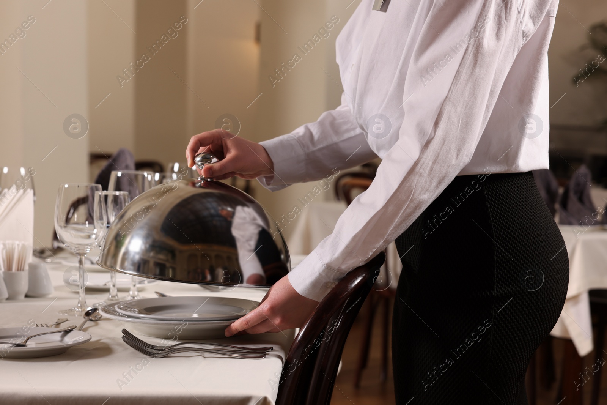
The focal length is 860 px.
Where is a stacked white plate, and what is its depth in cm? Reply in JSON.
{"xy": [180, 315], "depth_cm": 128.1}
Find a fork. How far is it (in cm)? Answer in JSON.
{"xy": [181, 344], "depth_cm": 115.3}
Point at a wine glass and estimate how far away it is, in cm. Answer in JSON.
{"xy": [80, 227], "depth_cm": 142.6}
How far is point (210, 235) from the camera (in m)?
1.192
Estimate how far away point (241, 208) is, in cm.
125.9
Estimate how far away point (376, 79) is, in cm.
127.4
